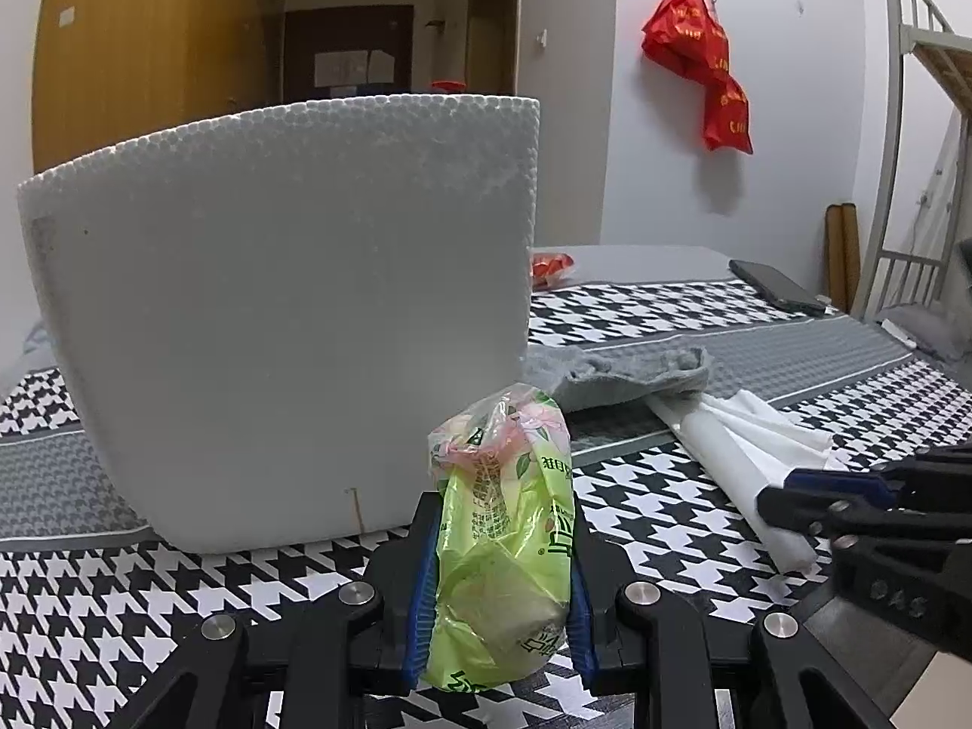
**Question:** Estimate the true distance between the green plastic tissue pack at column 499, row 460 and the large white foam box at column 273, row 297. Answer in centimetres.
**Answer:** 8.0 centimetres

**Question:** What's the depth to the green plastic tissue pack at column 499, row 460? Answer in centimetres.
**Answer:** 11.0 centimetres

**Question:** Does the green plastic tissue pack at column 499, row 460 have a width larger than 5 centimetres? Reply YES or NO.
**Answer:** NO

